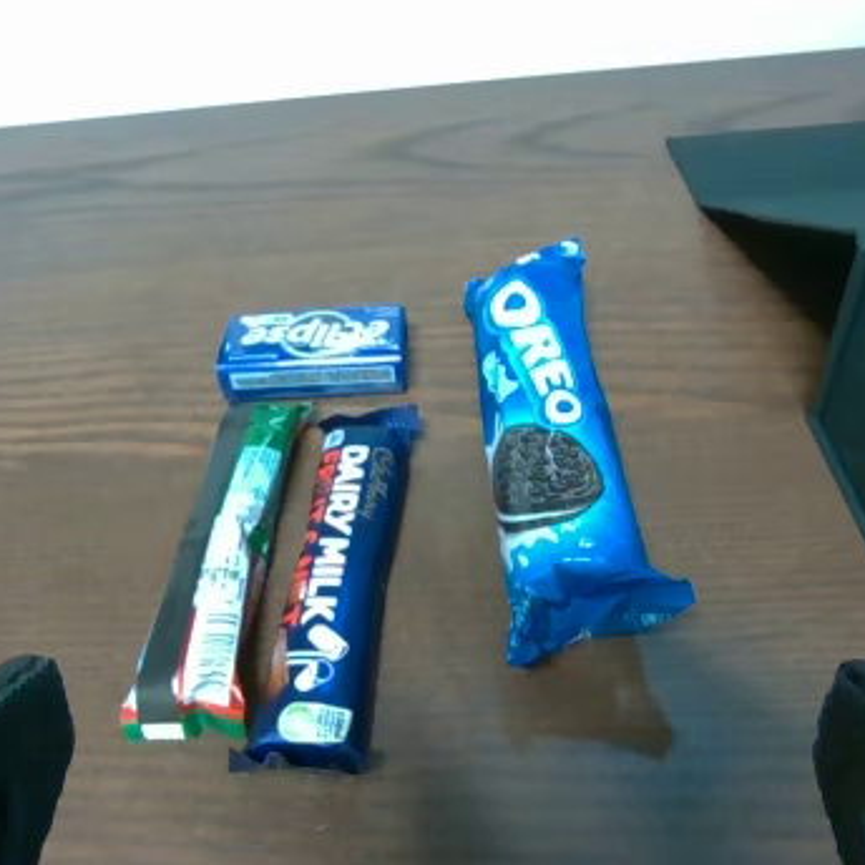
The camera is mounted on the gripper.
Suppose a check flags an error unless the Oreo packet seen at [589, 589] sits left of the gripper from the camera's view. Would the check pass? No
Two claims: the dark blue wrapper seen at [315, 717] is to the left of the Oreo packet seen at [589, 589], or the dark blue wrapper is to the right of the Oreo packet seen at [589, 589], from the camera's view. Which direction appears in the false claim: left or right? Right
